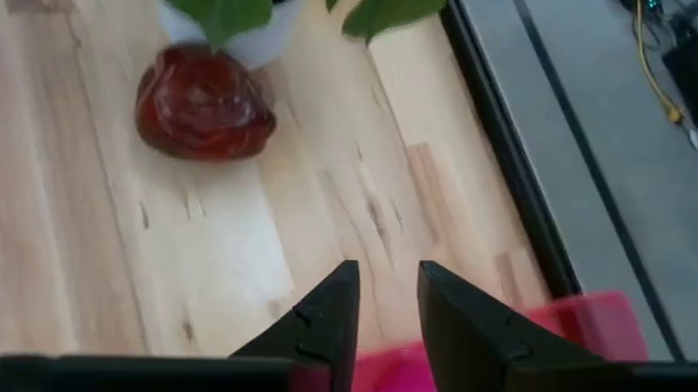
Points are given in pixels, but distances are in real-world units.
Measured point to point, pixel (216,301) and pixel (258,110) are 129 mm apart.
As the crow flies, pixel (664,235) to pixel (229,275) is 2218 mm.
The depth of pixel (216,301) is 265 mm.
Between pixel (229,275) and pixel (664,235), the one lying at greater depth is pixel (664,235).
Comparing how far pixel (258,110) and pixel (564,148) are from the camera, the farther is pixel (564,148).
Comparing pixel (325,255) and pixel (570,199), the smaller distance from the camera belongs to pixel (325,255).
